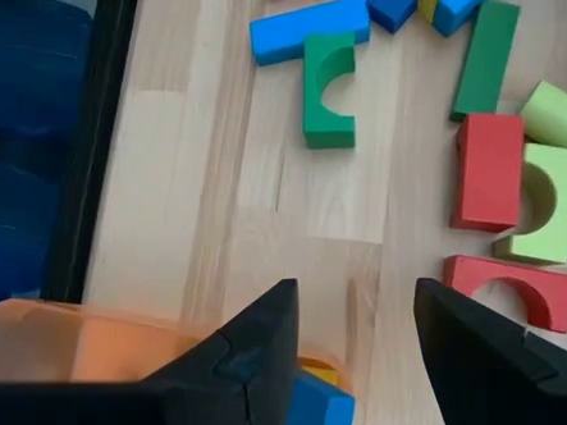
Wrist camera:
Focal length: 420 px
Measure the gap from the fingertips to the green arch at column 314, row 92. Answer: 16.3 cm
If the gripper were to line up with the red block, would it shift left or right? Answer: right
fingertips to the lime arch at column 543, row 202, forward component along the approach axis only? Answer: 12.1 cm
Determine if the end effector, advanced 8.3 cm along its pointing direction, would still be short of the red block. True or false? Answer: true
How far must the arm move sideways so the gripper is aligned with the lime arch at column 543, row 202? Answer: right 11.1 cm
